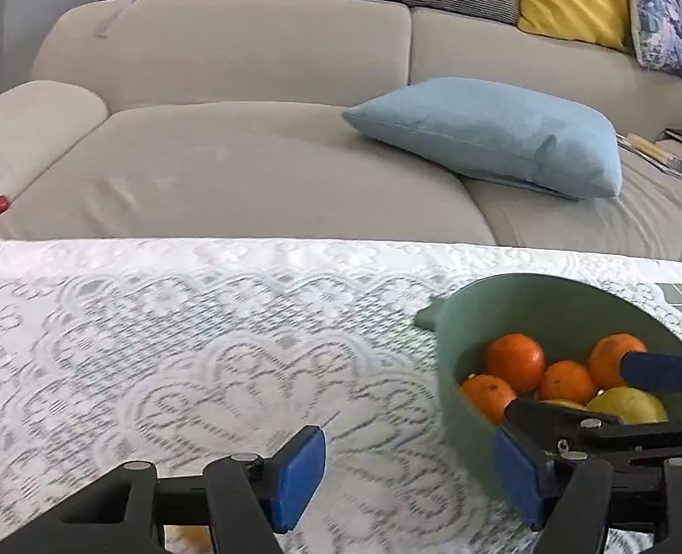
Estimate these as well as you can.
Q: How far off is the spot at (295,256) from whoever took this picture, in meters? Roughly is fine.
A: 0.51 m
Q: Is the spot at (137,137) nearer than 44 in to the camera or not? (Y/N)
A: Y
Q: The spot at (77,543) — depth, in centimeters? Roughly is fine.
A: 6 cm
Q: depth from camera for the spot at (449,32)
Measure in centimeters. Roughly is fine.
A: 115 cm
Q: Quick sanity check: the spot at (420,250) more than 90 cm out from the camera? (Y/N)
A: N
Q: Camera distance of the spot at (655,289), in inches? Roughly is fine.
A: 21 in
